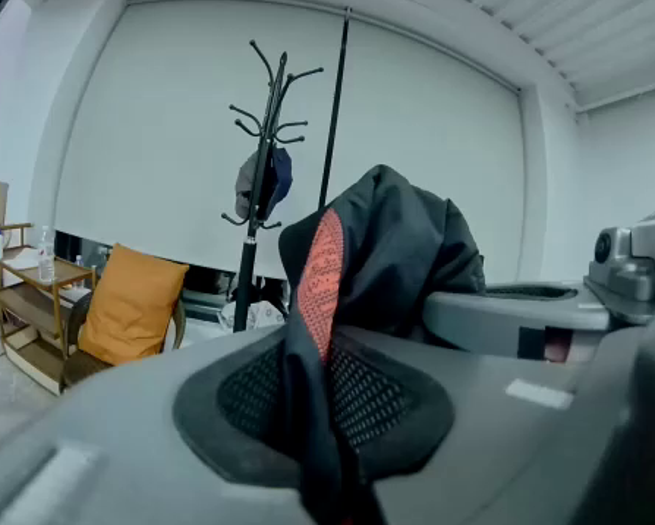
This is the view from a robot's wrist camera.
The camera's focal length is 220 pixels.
From the viewpoint of this photo, the rack at (264, 167) is 27.7 in away.
The spot at (166, 62) and the spot at (208, 324) are 65.3 in apart.
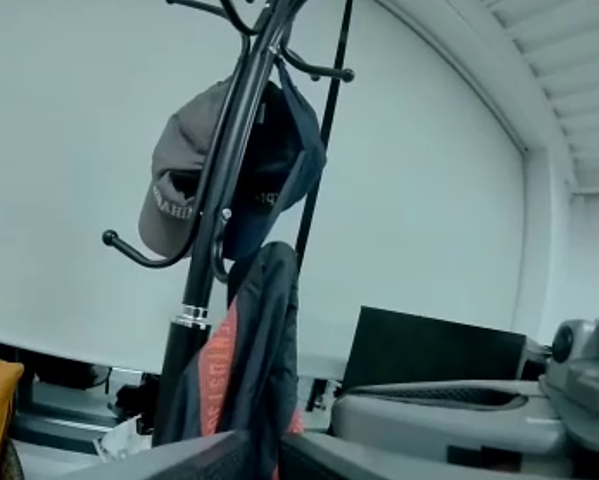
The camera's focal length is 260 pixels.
From the viewpoint of this photo, the rack at (228, 161) is 11.8 in away.
The rack at (228, 161) and the spot at (132, 213) are 16.7 in apart.
